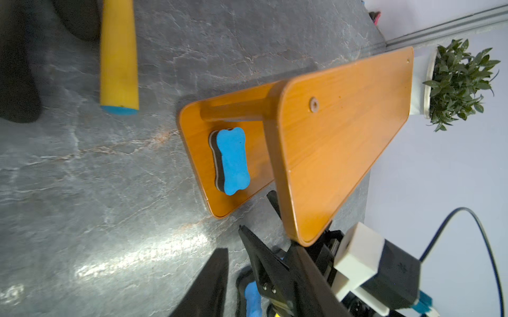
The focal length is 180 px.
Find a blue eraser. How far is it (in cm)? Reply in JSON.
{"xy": [226, 141], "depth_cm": 19.4}
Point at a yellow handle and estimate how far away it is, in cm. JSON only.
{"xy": [119, 54], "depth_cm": 13.5}
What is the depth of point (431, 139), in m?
0.572
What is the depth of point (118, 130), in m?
0.156
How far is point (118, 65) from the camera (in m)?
0.135
